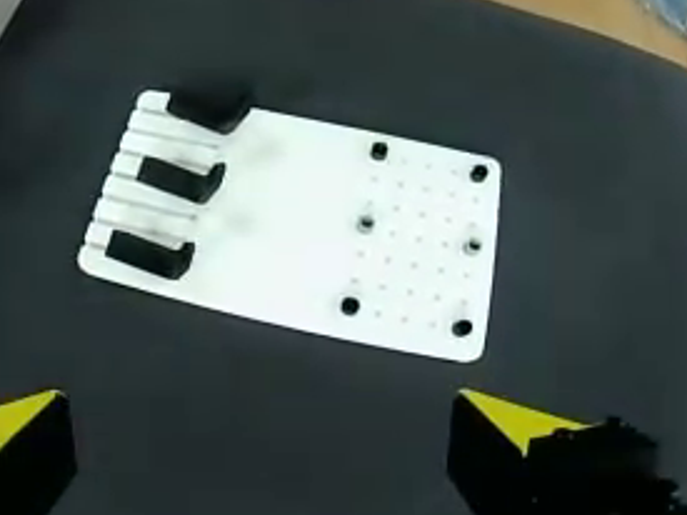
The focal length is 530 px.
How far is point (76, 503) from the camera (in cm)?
31.3
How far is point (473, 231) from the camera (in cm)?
37.0
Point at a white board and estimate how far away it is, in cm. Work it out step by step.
Position in the image: (313, 226)
Endpoints: (105, 185), (492, 262)
Size in the image = sqrt((492 - 105)^2 + (262 - 185)^2) = 395 px
True size: about 29.4 cm
Distance from the camera = focal length * true size / size in the image = 530 * 29.4 / 395 = 39.4 cm
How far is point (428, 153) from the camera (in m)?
0.393
